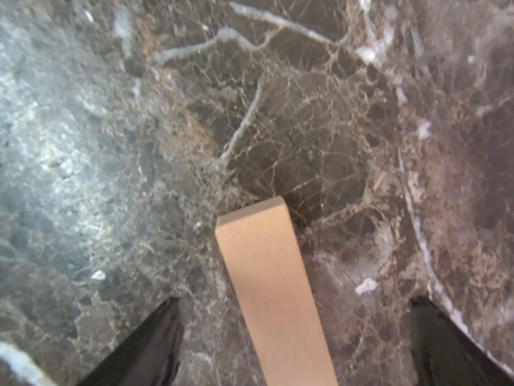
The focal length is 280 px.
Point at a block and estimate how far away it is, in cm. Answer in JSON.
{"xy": [255, 233], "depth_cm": 10.9}
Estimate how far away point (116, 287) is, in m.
0.115
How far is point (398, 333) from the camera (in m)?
0.146
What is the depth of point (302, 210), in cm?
12.7
